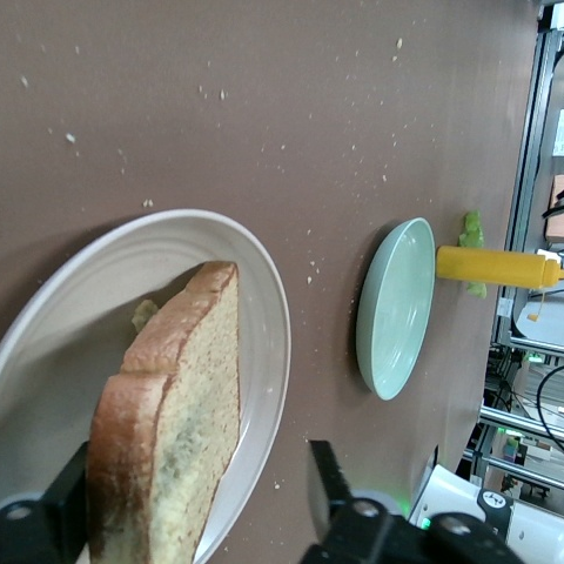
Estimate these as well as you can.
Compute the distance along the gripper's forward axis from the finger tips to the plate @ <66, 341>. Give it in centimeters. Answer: About 2.3 cm
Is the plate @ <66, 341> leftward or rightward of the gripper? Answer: Left
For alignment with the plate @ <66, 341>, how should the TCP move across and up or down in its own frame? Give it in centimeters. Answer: Left: 5.9 cm and up: 3.8 cm
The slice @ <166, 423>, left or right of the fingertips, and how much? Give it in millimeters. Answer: Left: 12 mm
